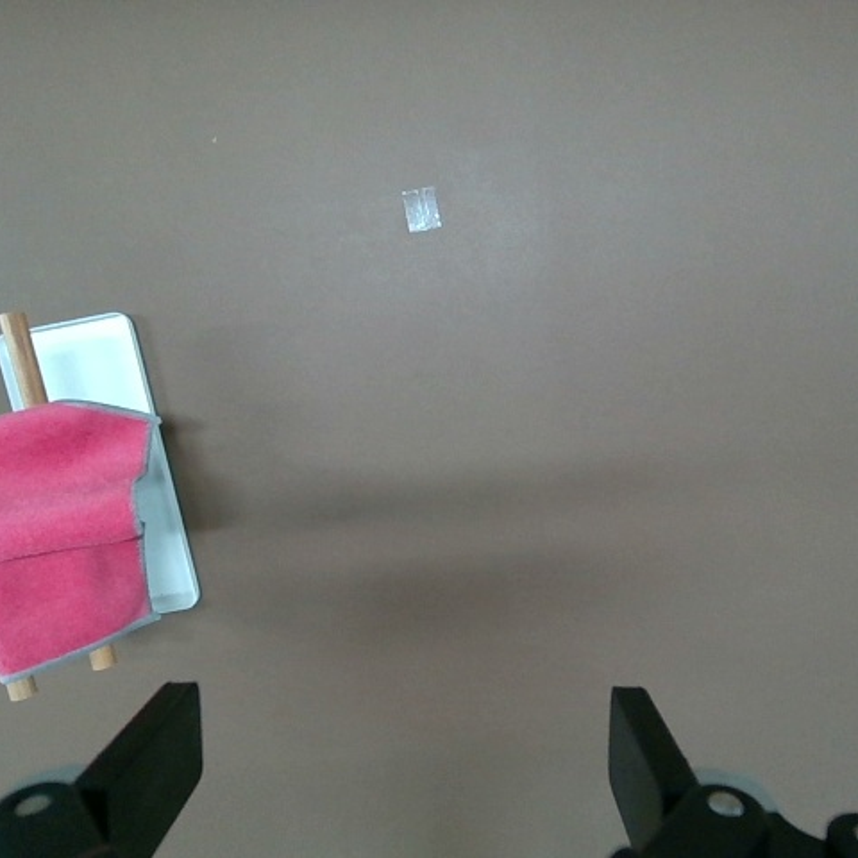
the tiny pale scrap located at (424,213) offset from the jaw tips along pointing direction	14.8in
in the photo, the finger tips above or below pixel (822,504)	below
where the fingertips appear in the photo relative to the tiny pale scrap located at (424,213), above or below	below
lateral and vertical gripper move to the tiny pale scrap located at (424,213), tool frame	0.5in to the left, 7.8in up
